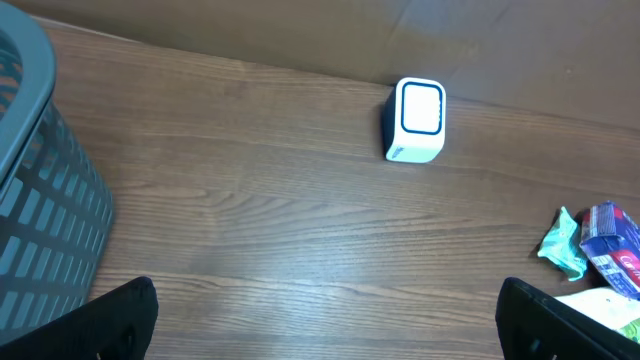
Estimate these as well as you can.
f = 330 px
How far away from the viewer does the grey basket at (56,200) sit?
28.5 centimeters
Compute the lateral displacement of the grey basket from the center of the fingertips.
23.6 centimeters left
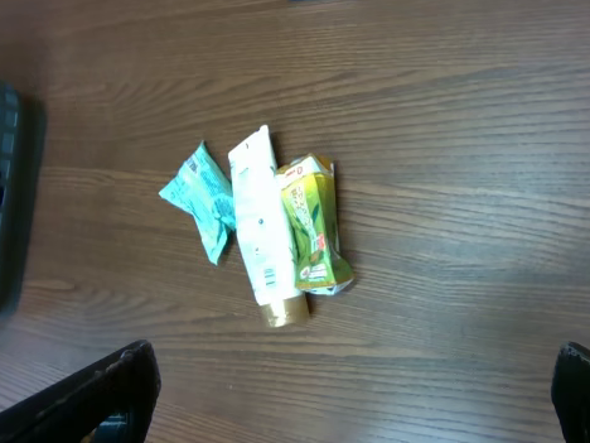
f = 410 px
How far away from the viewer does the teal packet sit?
47.2 centimeters
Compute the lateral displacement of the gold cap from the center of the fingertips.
7.1 centimeters left
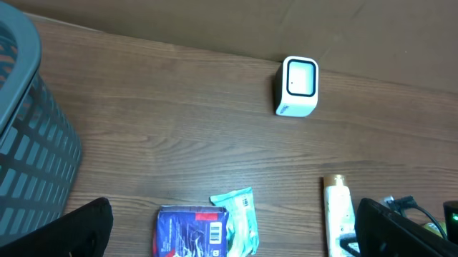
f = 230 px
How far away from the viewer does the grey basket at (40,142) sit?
28.5 centimeters
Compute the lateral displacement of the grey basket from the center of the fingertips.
23.5 centimeters left
